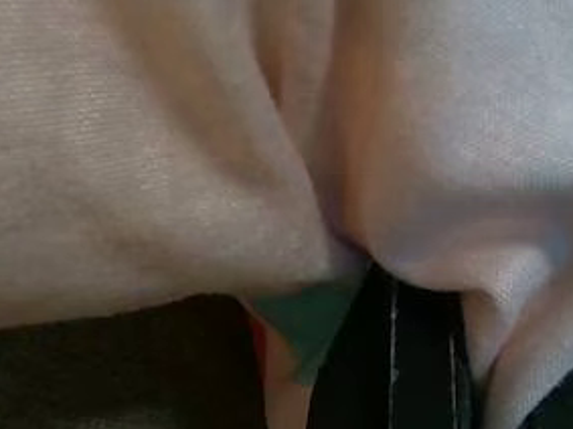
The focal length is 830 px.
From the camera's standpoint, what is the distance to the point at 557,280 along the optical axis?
0.240ft

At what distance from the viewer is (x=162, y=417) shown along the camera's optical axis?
14.7cm

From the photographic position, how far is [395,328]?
7.8 cm

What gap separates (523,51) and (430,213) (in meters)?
0.02

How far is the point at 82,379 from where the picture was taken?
0.484 feet

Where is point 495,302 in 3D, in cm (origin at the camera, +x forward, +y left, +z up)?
(7.4, -1.9, -0.8)

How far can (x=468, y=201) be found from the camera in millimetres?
67

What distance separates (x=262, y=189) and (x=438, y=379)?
0.075 feet

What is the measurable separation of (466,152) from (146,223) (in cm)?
2.7

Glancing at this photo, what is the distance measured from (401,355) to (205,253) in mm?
20

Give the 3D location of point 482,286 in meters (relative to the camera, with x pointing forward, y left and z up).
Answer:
(0.073, -0.018, -0.006)

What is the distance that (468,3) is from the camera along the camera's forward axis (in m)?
0.06

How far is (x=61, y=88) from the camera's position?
2.57 inches

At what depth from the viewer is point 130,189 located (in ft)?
0.23

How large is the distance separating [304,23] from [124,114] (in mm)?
16

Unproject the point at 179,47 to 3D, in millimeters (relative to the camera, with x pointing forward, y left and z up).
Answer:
(66, 8, 13)

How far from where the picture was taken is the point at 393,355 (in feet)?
0.25

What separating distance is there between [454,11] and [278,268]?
0.03 meters
